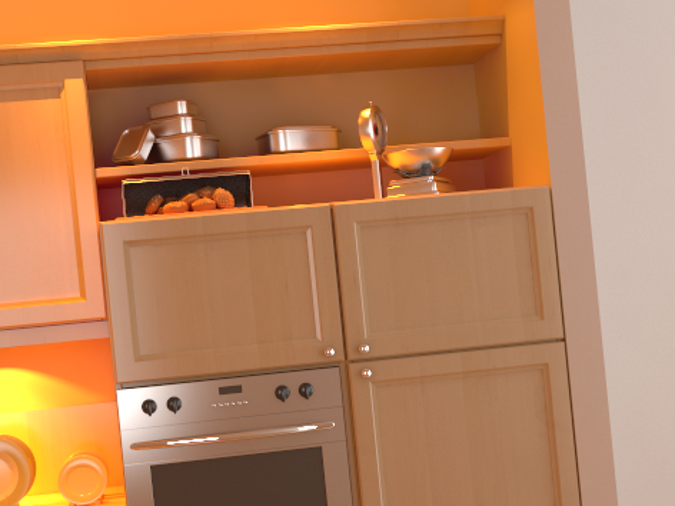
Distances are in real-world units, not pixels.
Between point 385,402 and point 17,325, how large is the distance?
1.02 meters

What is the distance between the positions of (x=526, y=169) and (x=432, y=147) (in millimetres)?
338

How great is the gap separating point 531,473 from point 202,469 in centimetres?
88

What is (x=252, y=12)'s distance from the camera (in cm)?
392

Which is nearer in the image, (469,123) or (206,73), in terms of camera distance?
(206,73)

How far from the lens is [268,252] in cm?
329

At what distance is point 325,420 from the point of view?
3.28 metres

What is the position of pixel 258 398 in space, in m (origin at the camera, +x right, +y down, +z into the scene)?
(-0.20, 0.37, 3.25)

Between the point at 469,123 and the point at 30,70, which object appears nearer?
the point at 30,70

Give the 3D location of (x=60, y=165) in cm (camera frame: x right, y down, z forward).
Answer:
(-76, -24, 347)

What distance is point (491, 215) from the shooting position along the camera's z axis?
3392mm

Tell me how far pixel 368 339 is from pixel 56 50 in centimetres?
116

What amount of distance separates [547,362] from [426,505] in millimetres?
498

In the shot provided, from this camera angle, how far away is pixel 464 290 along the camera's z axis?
3369 millimetres

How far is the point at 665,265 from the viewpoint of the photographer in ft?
13.4

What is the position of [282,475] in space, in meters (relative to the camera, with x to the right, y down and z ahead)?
(-0.14, 0.57, 3.25)

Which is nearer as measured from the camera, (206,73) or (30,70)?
(30,70)

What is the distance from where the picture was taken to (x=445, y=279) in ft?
11.0

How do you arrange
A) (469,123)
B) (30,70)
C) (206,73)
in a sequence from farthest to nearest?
1. (469,123)
2. (206,73)
3. (30,70)

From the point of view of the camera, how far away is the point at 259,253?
129 inches

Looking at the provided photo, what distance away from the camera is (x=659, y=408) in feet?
13.3

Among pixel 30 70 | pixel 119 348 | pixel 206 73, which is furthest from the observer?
pixel 206 73

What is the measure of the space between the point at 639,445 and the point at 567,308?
34.1 inches
